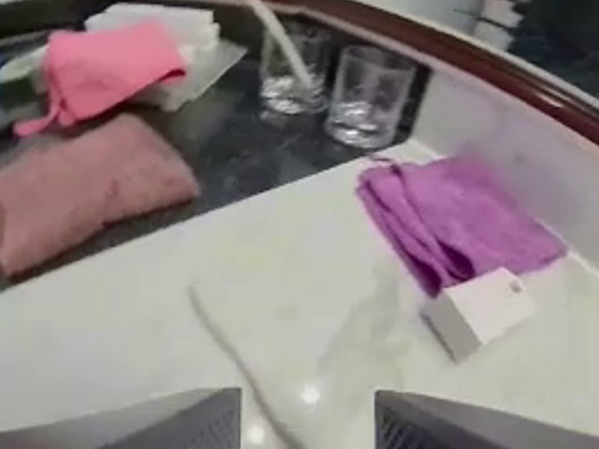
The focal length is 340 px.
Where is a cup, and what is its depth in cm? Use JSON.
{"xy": [370, 87], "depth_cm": 32.8}
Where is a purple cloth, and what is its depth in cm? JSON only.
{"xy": [448, 216], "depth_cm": 28.2}
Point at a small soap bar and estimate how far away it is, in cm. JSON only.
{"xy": [482, 309], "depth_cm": 19.1}
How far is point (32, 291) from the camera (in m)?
0.172
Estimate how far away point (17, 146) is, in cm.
26.8
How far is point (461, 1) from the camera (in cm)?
124.1
